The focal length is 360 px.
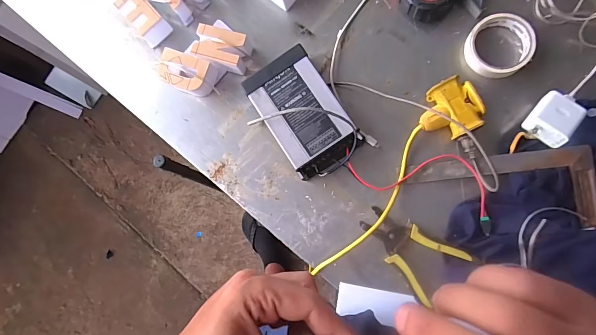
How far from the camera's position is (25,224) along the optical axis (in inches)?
60.60

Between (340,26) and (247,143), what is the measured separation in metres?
0.247

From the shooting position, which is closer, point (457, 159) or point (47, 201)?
point (457, 159)

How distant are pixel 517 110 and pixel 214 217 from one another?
1098mm

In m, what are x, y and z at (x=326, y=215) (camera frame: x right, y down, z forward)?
(0.044, 0.075, 0.560)

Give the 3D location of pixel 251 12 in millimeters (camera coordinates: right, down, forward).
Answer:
(-81, -272, 629)

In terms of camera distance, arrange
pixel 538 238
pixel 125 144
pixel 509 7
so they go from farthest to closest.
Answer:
pixel 125 144, pixel 509 7, pixel 538 238

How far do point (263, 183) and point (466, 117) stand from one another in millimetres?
318

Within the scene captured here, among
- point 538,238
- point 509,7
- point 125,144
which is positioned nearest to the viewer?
point 538,238

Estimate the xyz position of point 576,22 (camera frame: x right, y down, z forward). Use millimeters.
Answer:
(414, -217, 535)

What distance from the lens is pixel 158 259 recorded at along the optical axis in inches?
55.40

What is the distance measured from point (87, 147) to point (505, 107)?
1537mm

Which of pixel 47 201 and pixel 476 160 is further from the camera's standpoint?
pixel 47 201

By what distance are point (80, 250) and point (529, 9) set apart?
1.694m

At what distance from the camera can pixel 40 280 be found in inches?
58.80

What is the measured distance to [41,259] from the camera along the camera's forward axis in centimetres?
149.3

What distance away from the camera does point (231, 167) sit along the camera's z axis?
1.945ft

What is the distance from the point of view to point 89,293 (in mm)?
1430

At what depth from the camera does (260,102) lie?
0.545 meters

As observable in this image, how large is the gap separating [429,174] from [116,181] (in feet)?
4.291

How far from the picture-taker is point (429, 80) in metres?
0.564

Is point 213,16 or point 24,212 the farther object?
point 24,212

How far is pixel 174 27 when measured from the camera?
636mm
